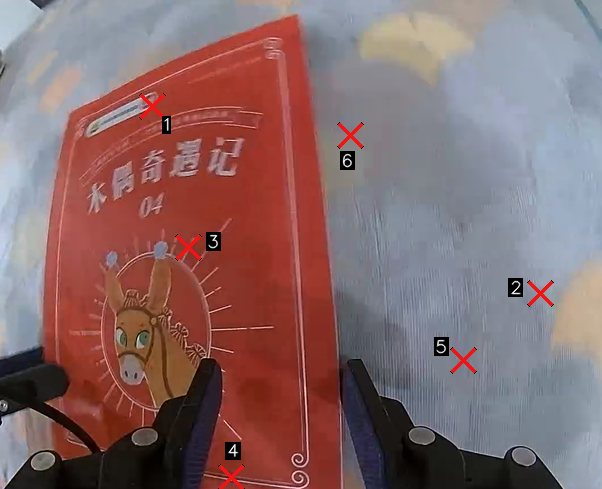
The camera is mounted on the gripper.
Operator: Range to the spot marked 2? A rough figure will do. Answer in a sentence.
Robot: The camera is separated from the spot marked 2 by 109 mm.
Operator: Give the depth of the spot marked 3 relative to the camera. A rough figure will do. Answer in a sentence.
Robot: The distance between the camera and the spot marked 3 comes out to 146 mm.
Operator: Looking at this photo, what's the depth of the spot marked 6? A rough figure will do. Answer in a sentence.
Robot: The distance from the camera to the spot marked 6 is 141 mm.
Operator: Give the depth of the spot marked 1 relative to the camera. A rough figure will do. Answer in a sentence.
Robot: The camera is separated from the spot marked 1 by 176 mm.
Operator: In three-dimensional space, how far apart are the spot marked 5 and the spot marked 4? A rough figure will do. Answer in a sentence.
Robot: From the spot marked 5 to the spot marked 4 it is 104 mm.
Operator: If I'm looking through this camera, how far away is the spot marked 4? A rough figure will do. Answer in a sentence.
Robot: The distance between the lens and the spot marked 4 is 121 mm.
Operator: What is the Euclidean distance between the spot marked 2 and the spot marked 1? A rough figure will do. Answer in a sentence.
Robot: The estimated distance from the spot marked 1 to the spot marked 2 is 209 mm.
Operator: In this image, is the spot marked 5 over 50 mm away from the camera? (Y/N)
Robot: Y
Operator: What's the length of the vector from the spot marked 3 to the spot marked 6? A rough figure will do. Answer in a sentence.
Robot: The distance of the spot marked 3 from the spot marked 6 is about 84 mm.
